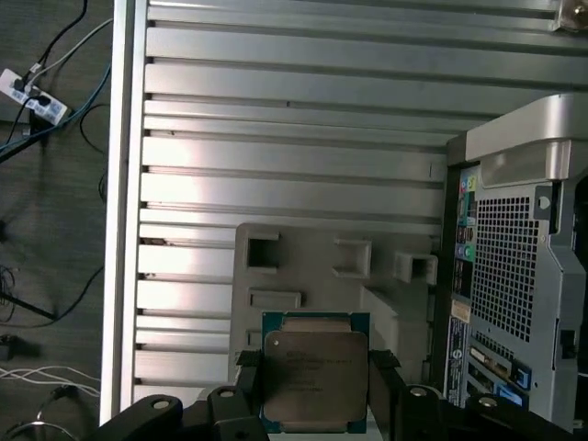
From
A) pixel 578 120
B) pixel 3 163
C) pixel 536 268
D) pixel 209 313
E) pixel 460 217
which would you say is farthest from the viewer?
pixel 3 163

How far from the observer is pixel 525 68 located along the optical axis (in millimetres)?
407

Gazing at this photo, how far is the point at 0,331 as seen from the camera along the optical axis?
3.972 ft

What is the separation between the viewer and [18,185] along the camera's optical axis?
119.2 centimetres

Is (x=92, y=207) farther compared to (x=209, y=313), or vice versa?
(x=92, y=207)

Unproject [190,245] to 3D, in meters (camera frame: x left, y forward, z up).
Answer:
(0.115, 0.404, -0.023)

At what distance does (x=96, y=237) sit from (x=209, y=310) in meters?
0.98

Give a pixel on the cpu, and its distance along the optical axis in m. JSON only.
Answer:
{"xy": [316, 372], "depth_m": 0.143}

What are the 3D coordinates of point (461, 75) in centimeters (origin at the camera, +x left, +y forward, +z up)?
(-18.8, 40.4, 16.7)

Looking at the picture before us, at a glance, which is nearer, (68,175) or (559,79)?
(559,79)

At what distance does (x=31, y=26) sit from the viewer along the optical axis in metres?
1.18

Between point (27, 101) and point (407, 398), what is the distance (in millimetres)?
1365

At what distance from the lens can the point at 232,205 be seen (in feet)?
1.32

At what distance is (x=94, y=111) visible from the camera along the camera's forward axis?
118.7 cm

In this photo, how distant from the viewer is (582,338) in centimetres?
26.1

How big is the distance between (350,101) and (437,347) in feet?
0.95

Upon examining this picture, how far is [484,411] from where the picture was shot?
0.332 ft

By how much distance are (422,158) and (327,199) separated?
11.6 cm
